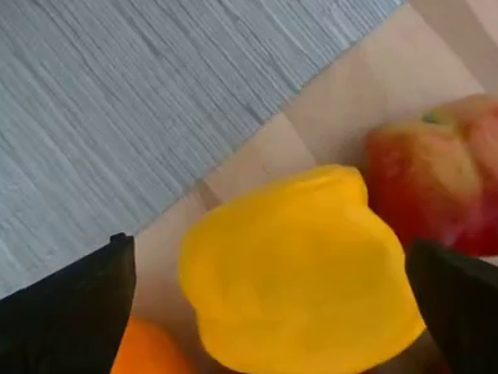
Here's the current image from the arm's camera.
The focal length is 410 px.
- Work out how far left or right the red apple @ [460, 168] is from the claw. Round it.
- 0.07 meters to the right or so.
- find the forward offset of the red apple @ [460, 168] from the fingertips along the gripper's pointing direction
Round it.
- About 0.04 meters.
